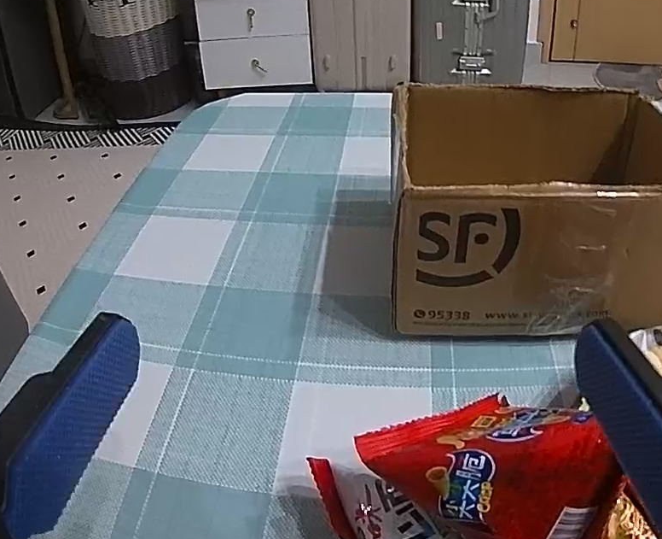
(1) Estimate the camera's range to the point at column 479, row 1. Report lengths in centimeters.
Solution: 142.2 cm or so.
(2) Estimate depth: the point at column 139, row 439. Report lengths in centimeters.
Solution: 29.2 cm, roughly.
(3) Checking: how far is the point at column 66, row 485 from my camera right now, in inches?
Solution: 3.4 in.
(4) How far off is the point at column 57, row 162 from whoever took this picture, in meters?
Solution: Around 1.636 m.
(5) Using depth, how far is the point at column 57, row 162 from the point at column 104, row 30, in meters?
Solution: It comes to 0.494 m.
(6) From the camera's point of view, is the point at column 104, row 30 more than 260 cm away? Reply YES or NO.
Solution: NO
